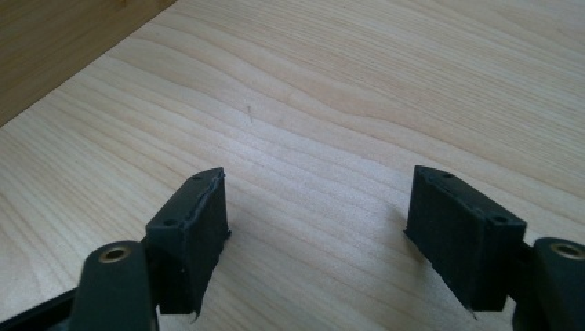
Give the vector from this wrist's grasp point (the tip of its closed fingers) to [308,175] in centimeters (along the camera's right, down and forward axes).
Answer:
(-0.2, -0.2, 0.4)

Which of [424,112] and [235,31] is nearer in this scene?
[424,112]

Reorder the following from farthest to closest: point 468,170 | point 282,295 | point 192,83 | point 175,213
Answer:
point 192,83, point 468,170, point 282,295, point 175,213

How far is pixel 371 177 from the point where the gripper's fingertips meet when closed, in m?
0.02

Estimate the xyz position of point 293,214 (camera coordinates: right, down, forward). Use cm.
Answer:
(0.0, 1.8, 10.9)

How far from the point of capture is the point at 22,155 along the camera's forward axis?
0.12 m

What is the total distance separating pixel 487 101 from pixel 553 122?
2.7 centimetres

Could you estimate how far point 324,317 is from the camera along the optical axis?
91 millimetres

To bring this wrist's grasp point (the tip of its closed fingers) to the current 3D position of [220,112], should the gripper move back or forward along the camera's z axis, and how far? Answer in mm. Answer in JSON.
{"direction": "forward", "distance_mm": 21}

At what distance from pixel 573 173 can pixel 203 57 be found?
0.553 ft

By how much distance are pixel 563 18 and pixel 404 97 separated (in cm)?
11.3

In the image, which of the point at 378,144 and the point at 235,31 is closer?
the point at 378,144

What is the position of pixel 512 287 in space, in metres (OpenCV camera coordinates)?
(0.046, 0.026, 0.062)

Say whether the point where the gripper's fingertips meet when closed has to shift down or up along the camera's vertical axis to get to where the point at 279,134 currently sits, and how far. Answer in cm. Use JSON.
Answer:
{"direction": "up", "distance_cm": 2.0}

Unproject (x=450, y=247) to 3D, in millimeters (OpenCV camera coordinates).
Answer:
(38, 20, 72)

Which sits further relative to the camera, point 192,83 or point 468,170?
point 192,83

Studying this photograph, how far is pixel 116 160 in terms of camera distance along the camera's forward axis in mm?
121

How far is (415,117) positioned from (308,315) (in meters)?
0.09

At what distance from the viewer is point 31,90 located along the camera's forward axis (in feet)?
0.43

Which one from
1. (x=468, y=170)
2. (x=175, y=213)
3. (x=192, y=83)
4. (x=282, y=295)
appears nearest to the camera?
(x=175, y=213)

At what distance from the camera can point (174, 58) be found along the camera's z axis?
0.496 ft

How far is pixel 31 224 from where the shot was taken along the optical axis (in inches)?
4.21

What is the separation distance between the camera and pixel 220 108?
13.4 centimetres

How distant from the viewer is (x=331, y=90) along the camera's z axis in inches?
5.48

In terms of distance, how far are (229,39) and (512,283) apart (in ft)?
0.51

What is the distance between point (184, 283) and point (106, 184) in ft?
0.25

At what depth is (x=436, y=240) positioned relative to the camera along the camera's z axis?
0.253 ft
